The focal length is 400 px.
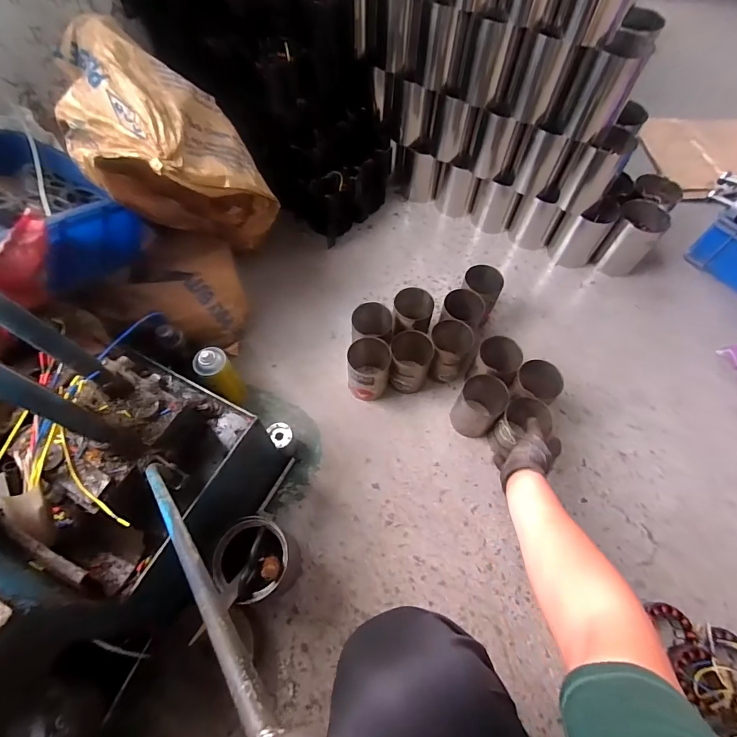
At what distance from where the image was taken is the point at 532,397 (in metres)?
0.783

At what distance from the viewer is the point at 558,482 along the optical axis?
0.851 metres

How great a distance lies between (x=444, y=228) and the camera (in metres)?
1.191

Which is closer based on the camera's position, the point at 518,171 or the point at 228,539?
the point at 228,539

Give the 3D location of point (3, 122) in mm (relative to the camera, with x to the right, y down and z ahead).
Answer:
(-671, -453, 738)

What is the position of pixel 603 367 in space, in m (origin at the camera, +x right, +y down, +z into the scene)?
(0.572, -0.003, 0.977)

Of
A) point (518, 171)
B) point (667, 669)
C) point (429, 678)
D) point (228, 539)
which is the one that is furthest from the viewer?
point (518, 171)

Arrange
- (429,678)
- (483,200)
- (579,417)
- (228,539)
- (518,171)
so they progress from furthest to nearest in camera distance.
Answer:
(483,200) > (518,171) > (579,417) > (228,539) > (429,678)

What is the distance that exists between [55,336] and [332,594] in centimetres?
60.7

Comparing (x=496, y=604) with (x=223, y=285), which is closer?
(x=496, y=604)

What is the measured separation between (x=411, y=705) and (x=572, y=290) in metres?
1.101

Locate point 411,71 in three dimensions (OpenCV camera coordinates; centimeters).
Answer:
(10.6, -73.2, 98.8)

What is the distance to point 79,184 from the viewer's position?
76.6cm

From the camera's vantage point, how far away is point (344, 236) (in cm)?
114.8

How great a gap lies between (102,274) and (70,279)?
0.245 feet

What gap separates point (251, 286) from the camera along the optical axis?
1.061m

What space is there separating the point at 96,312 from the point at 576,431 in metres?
1.012

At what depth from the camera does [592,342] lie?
3.306 ft

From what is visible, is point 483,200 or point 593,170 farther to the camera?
point 483,200

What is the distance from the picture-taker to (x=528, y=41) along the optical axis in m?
0.819

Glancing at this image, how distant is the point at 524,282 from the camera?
44.42 inches

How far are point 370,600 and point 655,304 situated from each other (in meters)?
1.046

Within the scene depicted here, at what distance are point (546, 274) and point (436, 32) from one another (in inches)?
25.51
